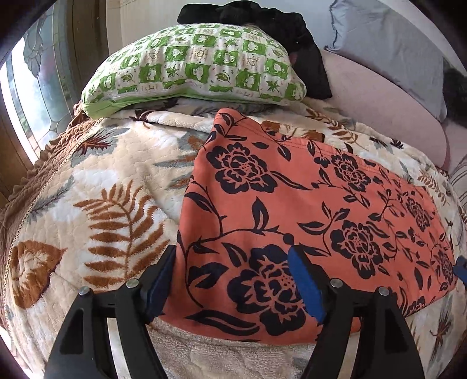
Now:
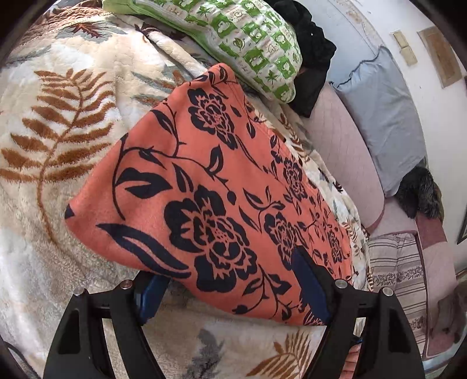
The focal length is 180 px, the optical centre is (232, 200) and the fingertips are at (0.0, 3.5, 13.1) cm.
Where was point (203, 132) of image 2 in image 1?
[237, 194]
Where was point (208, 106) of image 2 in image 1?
[232, 160]
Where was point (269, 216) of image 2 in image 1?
[335, 233]
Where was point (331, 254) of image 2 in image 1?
[417, 224]
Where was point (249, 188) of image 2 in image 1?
[304, 218]
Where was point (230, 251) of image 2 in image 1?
[296, 294]
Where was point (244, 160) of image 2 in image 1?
[289, 192]
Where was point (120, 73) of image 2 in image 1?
[145, 172]
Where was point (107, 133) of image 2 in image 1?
[162, 232]
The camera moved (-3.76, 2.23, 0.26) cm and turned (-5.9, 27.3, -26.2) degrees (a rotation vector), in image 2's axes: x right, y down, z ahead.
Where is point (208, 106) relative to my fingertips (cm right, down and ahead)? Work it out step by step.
Same point in image 1: (232, 160)
Lens distortion: too large to triangulate
Estimated depth: about 16.7 cm
Right of the camera: about -2.5 cm
Down from the camera: about -9.8 cm
Offset = (right, down, depth) - fingertips = (-2.5, -9.8, 16.7) - (0.0, 3.5, 13.1) = (-2.5, -13.3, 3.6) cm
Between the fingers? no
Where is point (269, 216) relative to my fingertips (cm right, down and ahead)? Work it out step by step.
Same point in image 1: (335, 233)
Lens distortion: too large to triangulate
Estimated depth: about 18.4 cm
Right of the camera = (x - centre x) * depth / focal length = (269 - 232) * 18.4 / 180 = 3.8 cm
Down from the camera = (y - centre y) * depth / focal length = (216 - 200) * 18.4 / 180 = 1.6 cm
Offset = (right, down, depth) - fingertips = (3.8, 1.6, 18.4) - (0.0, 3.5, 13.1) = (3.8, -1.9, 5.3) cm
Between the fingers? no
